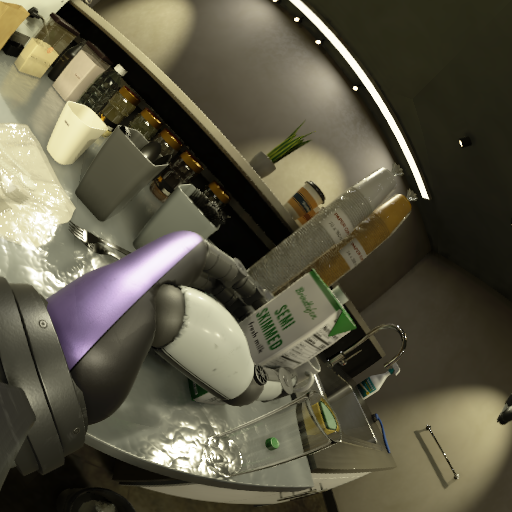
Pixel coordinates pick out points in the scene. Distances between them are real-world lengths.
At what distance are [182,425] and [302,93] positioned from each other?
2268 mm

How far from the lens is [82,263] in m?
0.248

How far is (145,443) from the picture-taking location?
0.158 meters

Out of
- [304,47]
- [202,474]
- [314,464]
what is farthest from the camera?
[304,47]

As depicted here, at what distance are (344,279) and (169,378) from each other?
2507 mm

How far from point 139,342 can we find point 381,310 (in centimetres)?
297.8

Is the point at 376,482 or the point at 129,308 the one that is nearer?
the point at 129,308

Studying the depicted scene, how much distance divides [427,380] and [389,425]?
54.6 cm

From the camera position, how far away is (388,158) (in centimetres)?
199.1

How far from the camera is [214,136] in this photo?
520 mm

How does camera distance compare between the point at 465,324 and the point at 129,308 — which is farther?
the point at 465,324

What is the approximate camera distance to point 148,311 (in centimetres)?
10.4

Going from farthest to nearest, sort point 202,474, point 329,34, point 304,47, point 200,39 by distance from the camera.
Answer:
point 304,47 > point 200,39 > point 329,34 > point 202,474

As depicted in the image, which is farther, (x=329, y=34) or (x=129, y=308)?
(x=329, y=34)

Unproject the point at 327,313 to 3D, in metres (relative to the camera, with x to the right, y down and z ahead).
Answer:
(0.073, 0.058, 0.223)

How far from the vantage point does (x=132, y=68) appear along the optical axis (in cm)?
51.7

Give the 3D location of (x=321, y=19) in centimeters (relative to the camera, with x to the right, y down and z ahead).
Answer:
(53.6, -193.7, 113.1)

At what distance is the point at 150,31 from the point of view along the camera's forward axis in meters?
1.252

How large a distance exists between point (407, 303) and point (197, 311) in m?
2.892

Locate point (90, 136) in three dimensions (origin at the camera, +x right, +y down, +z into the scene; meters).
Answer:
(-0.298, -0.215, 0.303)

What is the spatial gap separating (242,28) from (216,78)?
0.599m

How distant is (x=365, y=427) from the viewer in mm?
780

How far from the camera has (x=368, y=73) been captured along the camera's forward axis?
4.447ft
